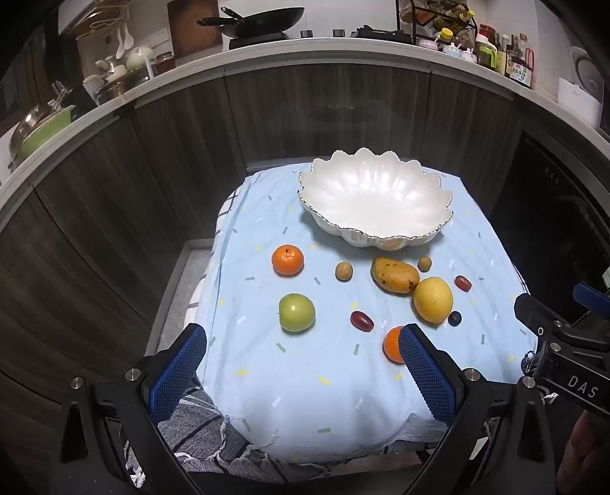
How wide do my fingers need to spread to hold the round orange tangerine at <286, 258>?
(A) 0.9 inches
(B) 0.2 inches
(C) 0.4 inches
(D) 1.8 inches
(D) 1.8 inches

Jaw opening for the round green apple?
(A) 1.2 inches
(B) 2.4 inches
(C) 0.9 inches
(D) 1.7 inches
(D) 1.7 inches

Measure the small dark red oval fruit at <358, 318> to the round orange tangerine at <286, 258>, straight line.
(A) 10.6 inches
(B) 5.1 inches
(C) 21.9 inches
(B) 5.1 inches

